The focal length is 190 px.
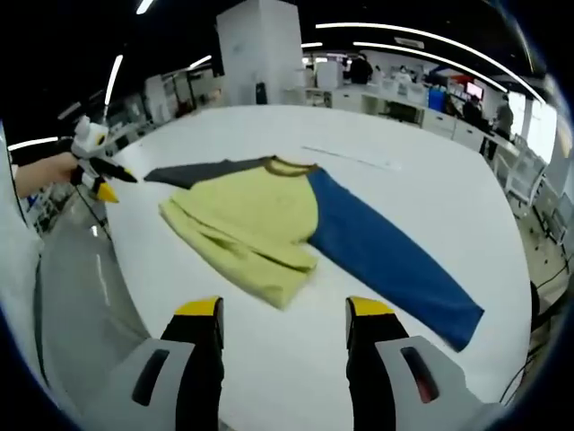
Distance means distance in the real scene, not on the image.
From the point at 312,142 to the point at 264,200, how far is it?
0.324 meters

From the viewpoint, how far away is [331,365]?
15.2 centimetres

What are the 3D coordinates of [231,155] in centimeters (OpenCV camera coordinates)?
(-16.3, -18.9, 56.1)

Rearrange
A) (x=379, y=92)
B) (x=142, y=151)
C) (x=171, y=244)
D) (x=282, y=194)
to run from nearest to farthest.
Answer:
(x=171, y=244), (x=282, y=194), (x=142, y=151), (x=379, y=92)

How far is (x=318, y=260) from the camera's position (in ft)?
0.842

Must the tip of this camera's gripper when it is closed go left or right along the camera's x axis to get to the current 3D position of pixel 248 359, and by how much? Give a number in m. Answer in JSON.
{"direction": "left", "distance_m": 0.050}

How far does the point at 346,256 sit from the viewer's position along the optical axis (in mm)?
253

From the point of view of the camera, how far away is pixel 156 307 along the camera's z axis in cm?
21.1

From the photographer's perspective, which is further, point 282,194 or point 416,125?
point 416,125

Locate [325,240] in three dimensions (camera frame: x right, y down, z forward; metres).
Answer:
(0.061, 0.036, 0.278)

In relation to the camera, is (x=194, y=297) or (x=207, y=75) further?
(x=207, y=75)

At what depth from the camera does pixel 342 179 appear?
0.402m

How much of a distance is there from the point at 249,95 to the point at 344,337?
3.303 metres

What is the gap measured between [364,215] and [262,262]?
0.191 metres

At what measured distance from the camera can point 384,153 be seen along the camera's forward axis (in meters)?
0.497

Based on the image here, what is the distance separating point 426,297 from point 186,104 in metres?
6.662

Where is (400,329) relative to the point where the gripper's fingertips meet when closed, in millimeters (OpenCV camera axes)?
(41, -4, -65)

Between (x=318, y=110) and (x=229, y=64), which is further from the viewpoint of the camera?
(x=229, y=64)

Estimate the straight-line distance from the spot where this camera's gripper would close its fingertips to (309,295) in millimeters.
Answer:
104

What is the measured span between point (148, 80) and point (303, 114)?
5.868 metres

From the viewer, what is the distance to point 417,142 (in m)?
0.574

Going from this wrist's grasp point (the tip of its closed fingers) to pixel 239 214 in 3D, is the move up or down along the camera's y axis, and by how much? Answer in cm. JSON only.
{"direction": "up", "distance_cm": 5.9}

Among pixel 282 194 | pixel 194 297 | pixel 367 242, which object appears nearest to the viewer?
pixel 194 297

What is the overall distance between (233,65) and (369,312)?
3.637 m

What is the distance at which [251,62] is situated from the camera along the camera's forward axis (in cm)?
223.2

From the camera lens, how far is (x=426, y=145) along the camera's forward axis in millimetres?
548

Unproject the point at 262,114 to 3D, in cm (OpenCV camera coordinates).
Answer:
(-12.5, -59.3, 99.6)
